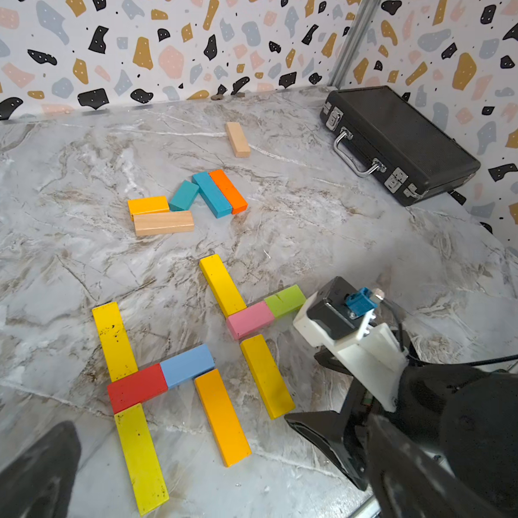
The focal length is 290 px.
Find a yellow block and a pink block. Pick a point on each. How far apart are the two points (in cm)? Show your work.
Yellow block: pixel (224, 423), depth: about 31.6 cm
Pink block: pixel (256, 317), depth: about 38.8 cm
Offset in the image plane: about 10.6 cm
Depth offset = 38.8 - 31.6 = 7.2 cm
Straight-line distance = sqrt(offset in the image plane^2 + depth offset^2) = sqrt(10.6^2 + 7.2^2) = 12.8 cm
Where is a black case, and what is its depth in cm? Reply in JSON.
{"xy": [426, 164], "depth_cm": 56.1}
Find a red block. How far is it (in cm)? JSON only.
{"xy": [141, 385], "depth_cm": 32.1}
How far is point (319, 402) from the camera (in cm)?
36.1
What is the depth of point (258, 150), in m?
0.602
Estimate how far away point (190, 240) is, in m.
0.453
